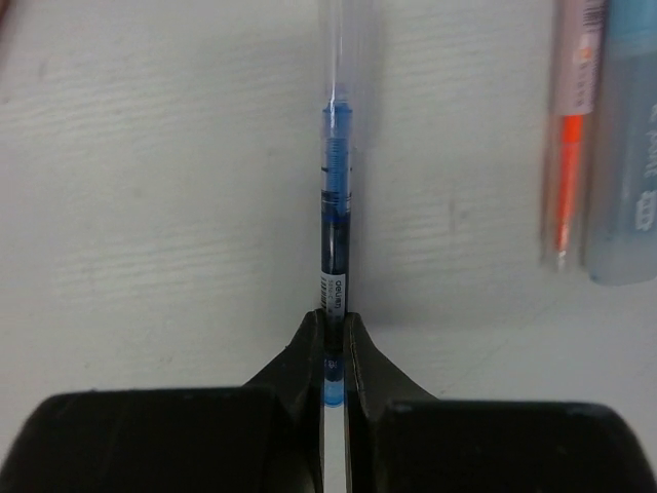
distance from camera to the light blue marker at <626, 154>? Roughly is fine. 5 in
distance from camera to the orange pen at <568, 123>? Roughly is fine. 5 in
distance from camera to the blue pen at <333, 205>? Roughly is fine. 5 in
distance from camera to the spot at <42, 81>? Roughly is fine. 5 in
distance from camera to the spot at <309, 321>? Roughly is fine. 5 in
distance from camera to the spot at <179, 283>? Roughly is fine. 6 in
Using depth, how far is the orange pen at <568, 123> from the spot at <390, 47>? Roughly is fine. 2 in
